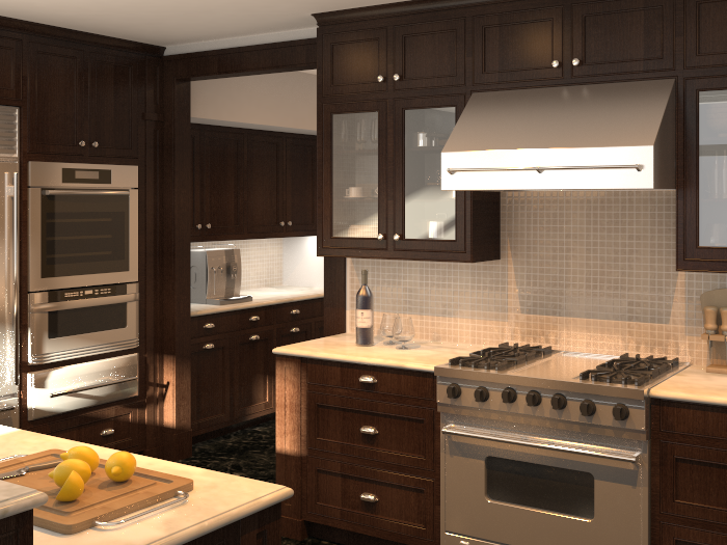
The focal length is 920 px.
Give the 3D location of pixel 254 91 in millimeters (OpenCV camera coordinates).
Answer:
(-760, -1265, 6362)

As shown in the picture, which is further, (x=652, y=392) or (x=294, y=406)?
(x=294, y=406)

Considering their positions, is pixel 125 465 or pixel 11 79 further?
pixel 11 79

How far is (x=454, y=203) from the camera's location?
4.29 m

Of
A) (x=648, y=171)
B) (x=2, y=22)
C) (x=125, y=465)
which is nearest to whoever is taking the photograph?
(x=125, y=465)

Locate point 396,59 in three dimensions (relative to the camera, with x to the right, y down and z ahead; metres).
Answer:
(0.16, -1.04, 4.40)

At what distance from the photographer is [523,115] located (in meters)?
3.90

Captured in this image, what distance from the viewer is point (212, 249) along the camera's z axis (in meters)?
6.55

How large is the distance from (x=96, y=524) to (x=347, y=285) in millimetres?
3039

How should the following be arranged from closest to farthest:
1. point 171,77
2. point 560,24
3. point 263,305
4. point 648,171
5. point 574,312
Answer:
point 648,171 → point 560,24 → point 574,312 → point 171,77 → point 263,305

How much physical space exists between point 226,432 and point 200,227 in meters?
1.44

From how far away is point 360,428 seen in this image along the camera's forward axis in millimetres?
4300

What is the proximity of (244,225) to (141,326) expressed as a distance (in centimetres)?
138

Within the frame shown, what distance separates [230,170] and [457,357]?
10.4 feet

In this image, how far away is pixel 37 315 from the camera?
16.5 ft

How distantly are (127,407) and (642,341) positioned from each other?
310 centimetres

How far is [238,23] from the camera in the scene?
16.1 ft

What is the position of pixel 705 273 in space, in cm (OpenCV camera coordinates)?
(148, 0, 395)

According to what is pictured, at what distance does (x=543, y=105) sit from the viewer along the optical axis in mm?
3901

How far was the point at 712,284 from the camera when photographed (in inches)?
155

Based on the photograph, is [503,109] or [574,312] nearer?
[503,109]

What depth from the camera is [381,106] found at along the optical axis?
14.7 feet

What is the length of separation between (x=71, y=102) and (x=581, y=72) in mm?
2892
